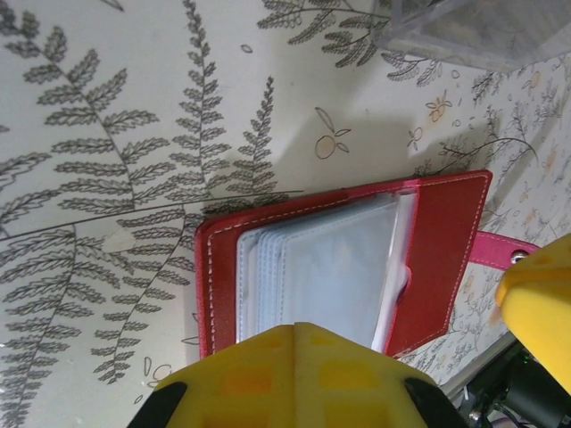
Operator: Find the distance between the surface at <352, 175> and the camera.
Robot: About 0.128 m from the camera.
Operator: Is distance camera to the card holder at pixel <441, 240> smaller than 0.2 m? (Y/N)
Robot: Y.
Operator: What distance separates the surface at <211, 69> from the camera?
Robot: 0.083 m.
Operator: What's the range from the camera to the surface at <554, 101>?
Robot: Somewhere near 0.224 m.
Operator: How far into the scene is the surface at <310, 290>, counting from the camera?
Robot: I'd estimate 0.115 m.
